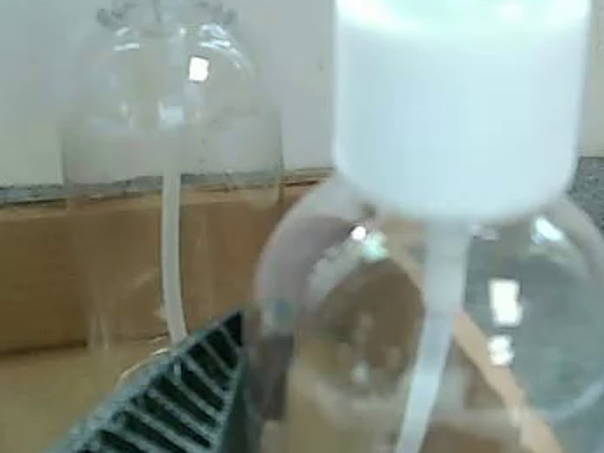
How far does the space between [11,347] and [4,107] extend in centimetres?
10.8

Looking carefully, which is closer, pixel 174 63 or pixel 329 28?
pixel 174 63

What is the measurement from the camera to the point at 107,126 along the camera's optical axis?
0.138m

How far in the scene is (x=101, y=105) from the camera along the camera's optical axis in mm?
138

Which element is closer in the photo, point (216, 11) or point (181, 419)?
point (181, 419)

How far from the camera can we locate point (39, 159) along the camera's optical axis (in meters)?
0.289

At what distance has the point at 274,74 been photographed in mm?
286

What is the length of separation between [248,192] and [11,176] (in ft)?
0.555

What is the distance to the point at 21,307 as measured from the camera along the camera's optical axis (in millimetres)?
197

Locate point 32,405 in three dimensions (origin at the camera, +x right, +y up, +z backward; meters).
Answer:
(-0.063, -0.041, -0.193)

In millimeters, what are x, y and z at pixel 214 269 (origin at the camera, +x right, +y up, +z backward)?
(-17, -8, -155)

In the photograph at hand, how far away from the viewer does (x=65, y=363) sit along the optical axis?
204mm

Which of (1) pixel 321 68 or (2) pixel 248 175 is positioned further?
(1) pixel 321 68

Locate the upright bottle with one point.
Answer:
[439,317]

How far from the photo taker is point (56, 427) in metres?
0.187

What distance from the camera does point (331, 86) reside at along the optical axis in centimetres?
29.1

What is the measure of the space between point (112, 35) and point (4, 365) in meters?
0.104

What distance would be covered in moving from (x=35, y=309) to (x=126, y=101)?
3.23 inches
